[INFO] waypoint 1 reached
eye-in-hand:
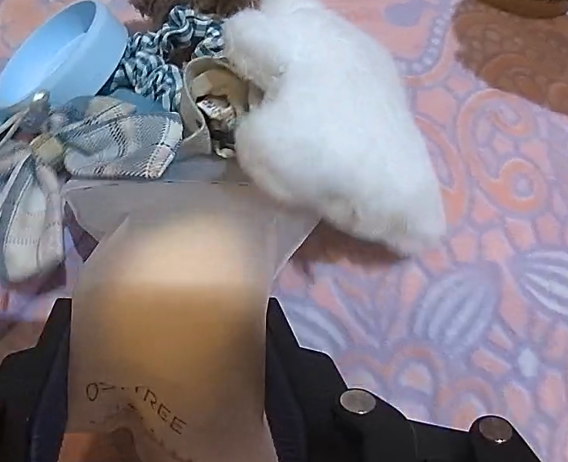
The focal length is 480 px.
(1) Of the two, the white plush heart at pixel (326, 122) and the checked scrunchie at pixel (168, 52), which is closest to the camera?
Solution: white plush heart
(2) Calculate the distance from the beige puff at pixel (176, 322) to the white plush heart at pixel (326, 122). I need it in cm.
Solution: 6.6
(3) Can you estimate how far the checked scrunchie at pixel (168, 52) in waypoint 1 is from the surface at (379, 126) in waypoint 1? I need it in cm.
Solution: 10.0
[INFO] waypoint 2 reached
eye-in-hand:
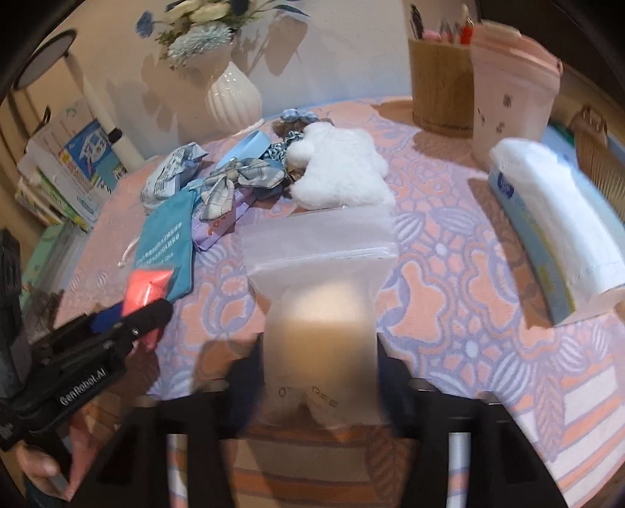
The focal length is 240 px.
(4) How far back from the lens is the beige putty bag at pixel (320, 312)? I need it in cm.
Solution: 10.0
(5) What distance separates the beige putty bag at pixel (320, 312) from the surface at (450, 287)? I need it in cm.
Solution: 8.5
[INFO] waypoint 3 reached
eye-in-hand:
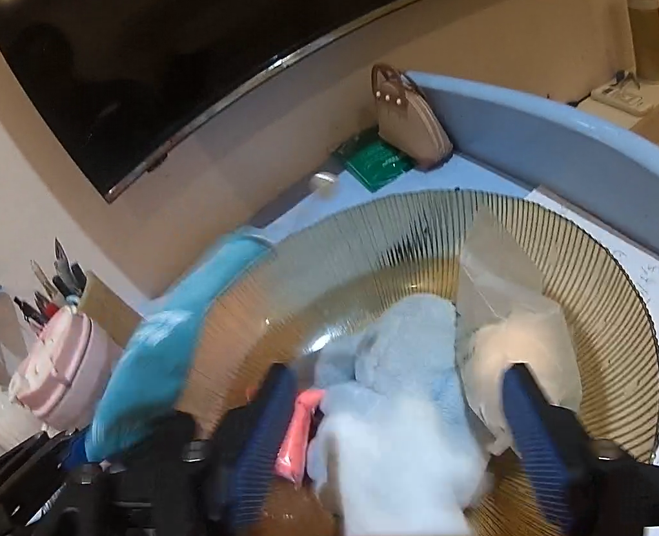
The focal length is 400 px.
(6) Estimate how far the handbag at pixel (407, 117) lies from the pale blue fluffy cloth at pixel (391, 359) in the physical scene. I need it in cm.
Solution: 27.0
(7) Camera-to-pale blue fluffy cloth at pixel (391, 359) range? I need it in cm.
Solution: 19.6
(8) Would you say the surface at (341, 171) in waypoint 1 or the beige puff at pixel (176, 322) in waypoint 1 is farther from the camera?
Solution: surface at (341, 171) in waypoint 1
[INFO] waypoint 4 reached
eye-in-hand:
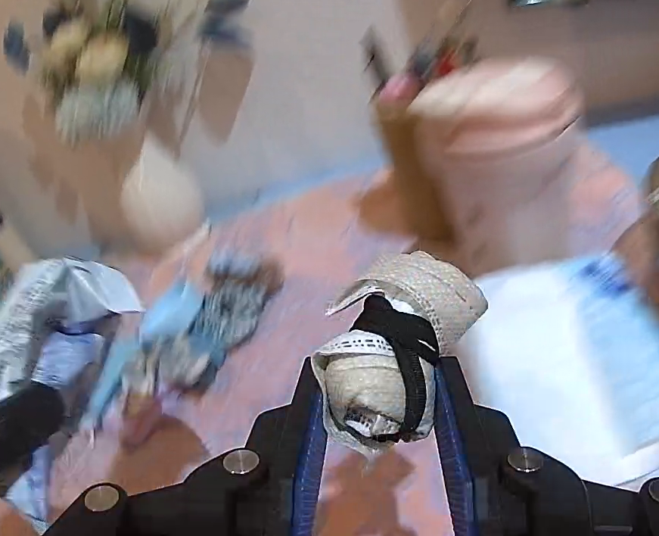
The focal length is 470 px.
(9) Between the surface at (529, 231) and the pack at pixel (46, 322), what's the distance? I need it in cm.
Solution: 23.0
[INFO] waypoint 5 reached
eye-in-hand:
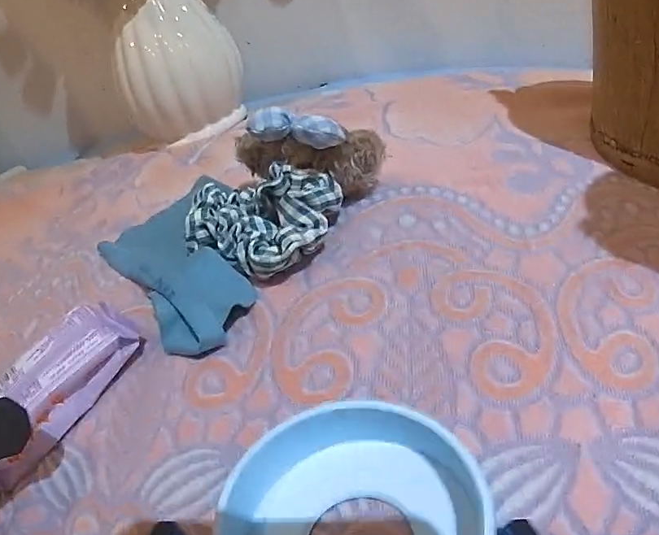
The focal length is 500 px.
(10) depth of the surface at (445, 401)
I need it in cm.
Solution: 14.0
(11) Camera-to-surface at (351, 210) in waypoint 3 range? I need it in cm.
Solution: 29.0
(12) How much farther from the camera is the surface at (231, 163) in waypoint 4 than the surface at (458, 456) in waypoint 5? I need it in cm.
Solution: 44.0
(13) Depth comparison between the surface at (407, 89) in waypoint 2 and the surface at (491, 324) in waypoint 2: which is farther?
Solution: surface at (407, 89) in waypoint 2
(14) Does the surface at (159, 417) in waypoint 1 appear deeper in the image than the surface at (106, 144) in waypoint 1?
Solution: nope
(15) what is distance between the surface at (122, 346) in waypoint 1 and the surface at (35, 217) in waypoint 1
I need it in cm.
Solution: 6.2
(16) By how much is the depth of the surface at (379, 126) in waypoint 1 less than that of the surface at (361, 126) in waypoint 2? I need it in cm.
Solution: 11.7
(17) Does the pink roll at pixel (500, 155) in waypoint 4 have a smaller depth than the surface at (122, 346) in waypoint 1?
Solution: nope
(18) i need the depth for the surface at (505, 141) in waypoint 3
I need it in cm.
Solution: 30.9
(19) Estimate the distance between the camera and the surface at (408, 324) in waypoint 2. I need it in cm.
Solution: 12.5
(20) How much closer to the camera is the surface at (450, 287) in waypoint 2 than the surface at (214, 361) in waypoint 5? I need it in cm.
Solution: 4.7
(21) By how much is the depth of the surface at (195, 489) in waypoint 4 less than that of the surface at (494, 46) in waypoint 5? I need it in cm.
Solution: 29.1
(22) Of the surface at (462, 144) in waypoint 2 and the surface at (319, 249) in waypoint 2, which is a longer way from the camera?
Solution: surface at (462, 144) in waypoint 2
